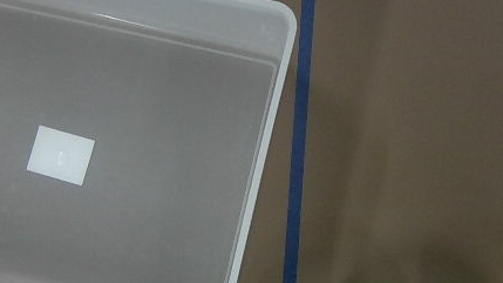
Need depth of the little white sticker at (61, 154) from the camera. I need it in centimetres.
Roughly 41.4 centimetres.
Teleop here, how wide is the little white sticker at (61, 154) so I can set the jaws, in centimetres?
Roughly 4.5 centimetres.
